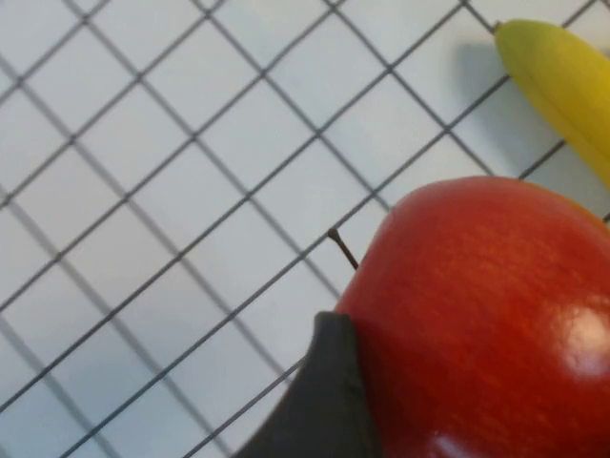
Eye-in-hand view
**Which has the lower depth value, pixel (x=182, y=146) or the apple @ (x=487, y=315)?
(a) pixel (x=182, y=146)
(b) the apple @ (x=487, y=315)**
b

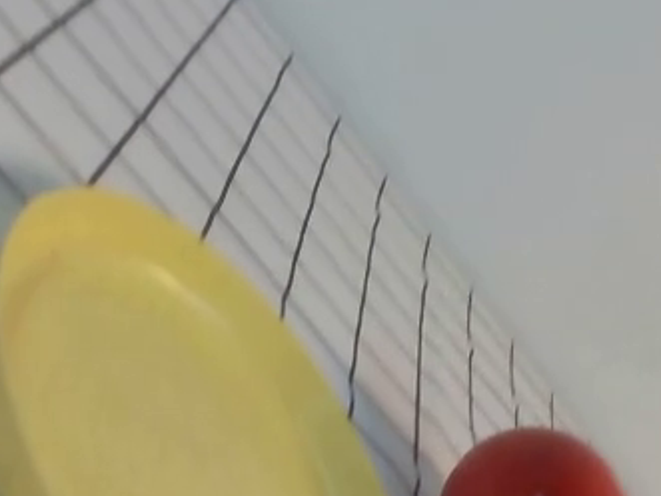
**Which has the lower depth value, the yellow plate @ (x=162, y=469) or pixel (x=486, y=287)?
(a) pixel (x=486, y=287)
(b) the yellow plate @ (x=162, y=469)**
b

